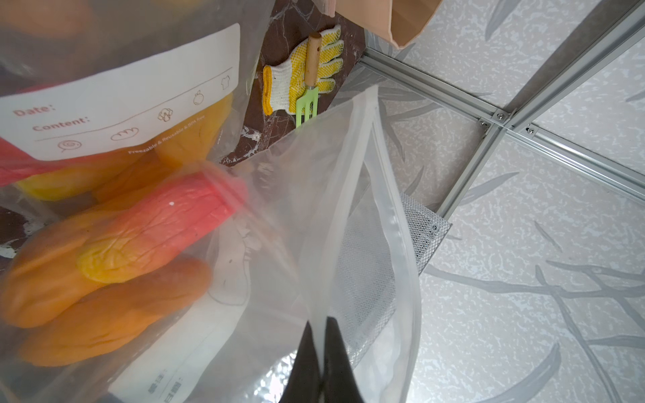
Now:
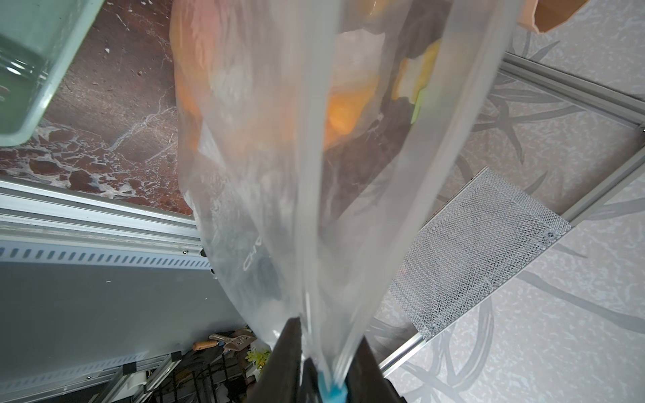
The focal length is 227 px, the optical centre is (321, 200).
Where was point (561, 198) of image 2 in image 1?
[437, 190]
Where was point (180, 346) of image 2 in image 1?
out of view
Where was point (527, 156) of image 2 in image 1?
[407, 153]
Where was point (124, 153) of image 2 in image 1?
out of view
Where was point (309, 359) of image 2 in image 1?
moved
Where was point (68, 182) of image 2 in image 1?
out of view
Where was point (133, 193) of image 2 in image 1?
out of view
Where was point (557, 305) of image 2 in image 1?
[447, 286]
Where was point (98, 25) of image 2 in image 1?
out of view
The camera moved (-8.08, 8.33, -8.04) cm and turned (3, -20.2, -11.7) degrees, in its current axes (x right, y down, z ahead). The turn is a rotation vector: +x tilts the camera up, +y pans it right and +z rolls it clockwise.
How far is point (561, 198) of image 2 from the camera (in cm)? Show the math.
Same point in image 1: (437, 190)
Lens distortion: small
With the camera's turn undone = (437, 190) rotated by (-3, 20.2, 11.7) degrees = (565, 242)
Shift in y = 242 − 198 = 44 px
Pixels from centre = 242 − 200 = 42 px
Depth = (focal length × move down − pixels from centre × move ahead) ÷ shift = (227 × 8.33 − 42 × (-8.04)) ÷ 44 = (1890.91 − (-337.68)) ÷ 44 = 2228.59 ÷ 44 = 50.6 cm
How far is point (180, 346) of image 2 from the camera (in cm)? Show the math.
Same point in image 1: out of view, so can't triangulate
Depth ≈ 71.4 cm
